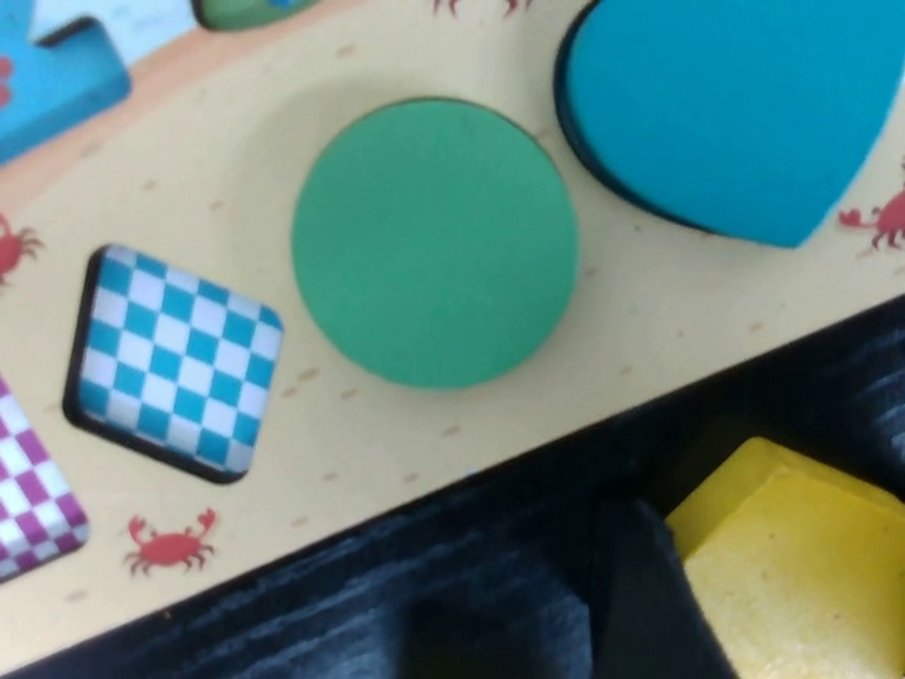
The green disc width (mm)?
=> 33 mm.
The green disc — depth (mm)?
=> 98 mm.
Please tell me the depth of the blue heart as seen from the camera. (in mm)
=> 95 mm.
